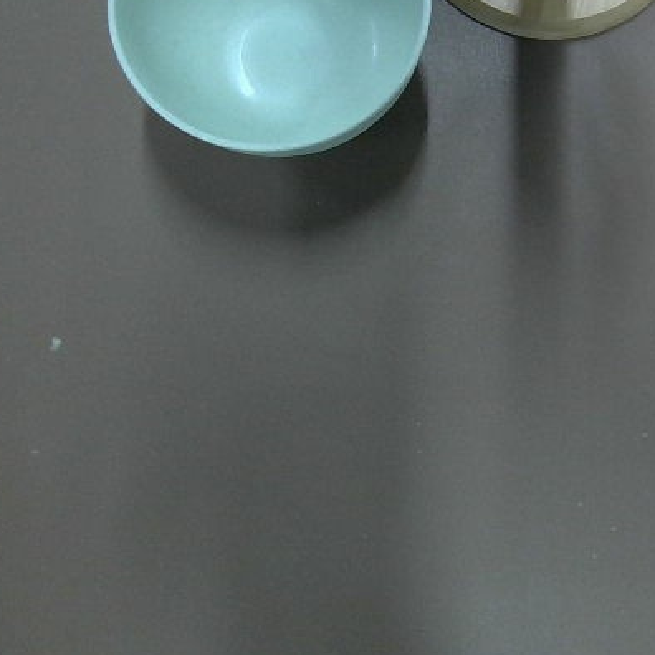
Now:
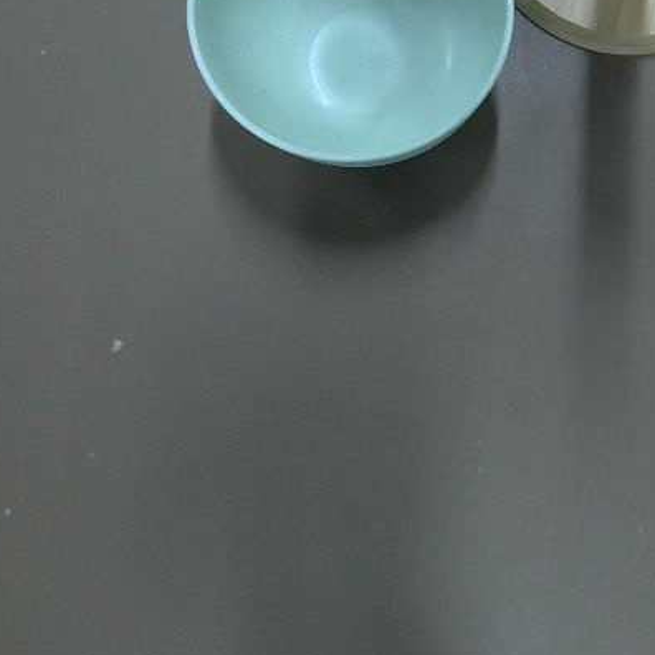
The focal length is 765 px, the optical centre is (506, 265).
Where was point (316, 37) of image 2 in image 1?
[245, 32]
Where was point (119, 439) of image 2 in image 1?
[62, 435]
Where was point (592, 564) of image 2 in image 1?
[535, 539]
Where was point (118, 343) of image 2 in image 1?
[56, 341]
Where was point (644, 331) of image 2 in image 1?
[578, 308]
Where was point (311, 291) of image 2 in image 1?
[248, 283]
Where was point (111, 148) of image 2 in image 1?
[45, 149]
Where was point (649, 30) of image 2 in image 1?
[573, 14]
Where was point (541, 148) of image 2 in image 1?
[472, 133]
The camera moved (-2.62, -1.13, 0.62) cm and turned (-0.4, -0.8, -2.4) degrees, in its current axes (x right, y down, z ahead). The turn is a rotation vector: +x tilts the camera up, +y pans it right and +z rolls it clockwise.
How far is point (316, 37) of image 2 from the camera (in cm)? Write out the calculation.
Match in image 1: (245, 32)
Lens distortion: small
Corrected for the turn = (245, 32) rotated by (0.4, 0.8, 2.4) degrees = (266, 17)
Parallax in x = 266 - 316 = -50 px
Pixels from centre = 266 - 506 = -240 px
Depth = (focal length * move right - pixels from centre * move ahead) / parallax = (765 * (-2.62) - (-240) * 0.62) / (-50) = (-2004.3 - (-148.8)) / (-50) = -1855.5 / (-50) = 37.1 cm
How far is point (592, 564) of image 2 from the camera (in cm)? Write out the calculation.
Match in image 1: (535, 539)
Lens distortion: small
Corrected for the turn = (535, 539) rotated by (0.4, 0.8, 2.4) degrees = (534, 534)
Parallax in x = 534 - 592 = -58 px
Pixels from centre = 534 - 506 = 28 px
Depth = (focal length * move right - pixels from centre * move ahead) / parallax = (765 * (-2.62) - 28 * 0.62) / (-58) = (-2004.3 - 17.36) / (-58) = -2021.66 / (-58) = 34.9 cm
